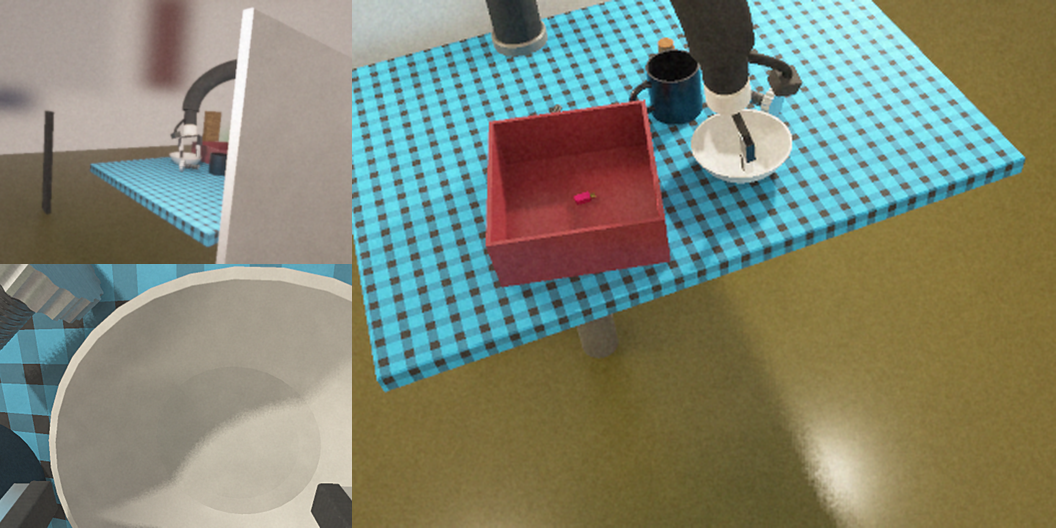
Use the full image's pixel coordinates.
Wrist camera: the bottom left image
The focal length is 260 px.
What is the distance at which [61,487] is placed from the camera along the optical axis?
0.105m

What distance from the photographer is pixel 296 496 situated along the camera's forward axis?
0.118 metres

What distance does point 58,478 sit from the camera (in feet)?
0.340

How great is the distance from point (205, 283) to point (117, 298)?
63 mm

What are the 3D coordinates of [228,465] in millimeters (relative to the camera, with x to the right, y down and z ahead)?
(25, 33, 123)

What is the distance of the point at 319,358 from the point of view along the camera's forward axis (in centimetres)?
9.0

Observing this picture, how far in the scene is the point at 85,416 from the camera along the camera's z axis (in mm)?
105

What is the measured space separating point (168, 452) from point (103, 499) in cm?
3.7

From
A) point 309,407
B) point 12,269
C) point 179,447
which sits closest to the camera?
point 12,269

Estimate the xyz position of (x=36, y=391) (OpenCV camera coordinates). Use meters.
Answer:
(-0.080, -0.003, 0.147)

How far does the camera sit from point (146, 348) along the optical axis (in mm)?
98

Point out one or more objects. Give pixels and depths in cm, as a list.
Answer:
- bolt [10, 313]: 10.5 cm
- bowl [234, 405]: 11.5 cm

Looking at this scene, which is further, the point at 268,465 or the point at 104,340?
the point at 268,465

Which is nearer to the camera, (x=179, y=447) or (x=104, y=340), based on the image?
(x=104, y=340)

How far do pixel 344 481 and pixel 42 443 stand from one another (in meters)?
0.157

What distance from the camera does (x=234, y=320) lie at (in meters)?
0.088

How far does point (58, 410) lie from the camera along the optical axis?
9.5 centimetres

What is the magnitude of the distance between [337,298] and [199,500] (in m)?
0.107
